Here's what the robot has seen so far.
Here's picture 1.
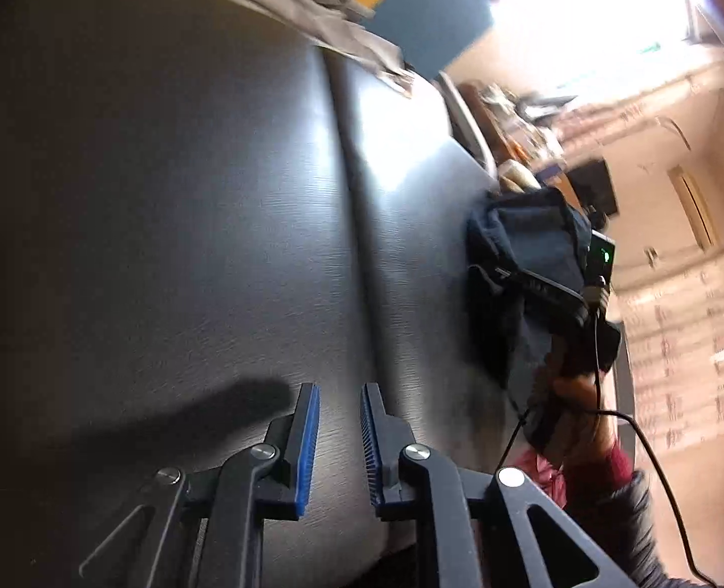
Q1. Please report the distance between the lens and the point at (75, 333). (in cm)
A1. 7 centimetres

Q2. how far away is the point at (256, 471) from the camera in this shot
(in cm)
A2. 6 centimetres

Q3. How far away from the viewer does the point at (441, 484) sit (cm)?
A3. 6 centimetres

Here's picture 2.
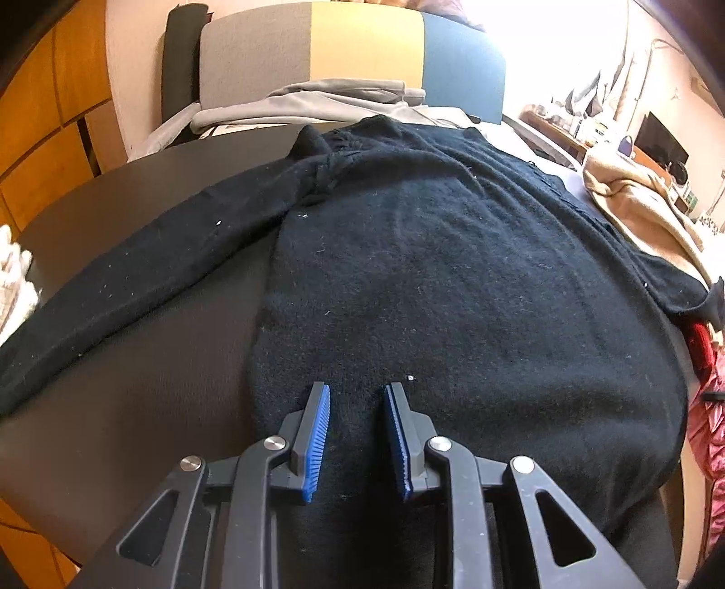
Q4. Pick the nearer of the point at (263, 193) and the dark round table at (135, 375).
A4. The dark round table at (135, 375)

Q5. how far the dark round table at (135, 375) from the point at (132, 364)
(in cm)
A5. 1 centimetre

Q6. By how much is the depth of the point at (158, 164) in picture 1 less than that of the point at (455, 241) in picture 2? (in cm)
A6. 8 centimetres

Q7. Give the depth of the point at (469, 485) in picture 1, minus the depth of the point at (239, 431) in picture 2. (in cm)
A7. -5 centimetres

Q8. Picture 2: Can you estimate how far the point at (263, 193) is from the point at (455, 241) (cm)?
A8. 15 centimetres

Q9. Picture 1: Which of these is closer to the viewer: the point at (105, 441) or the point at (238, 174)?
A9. The point at (105, 441)

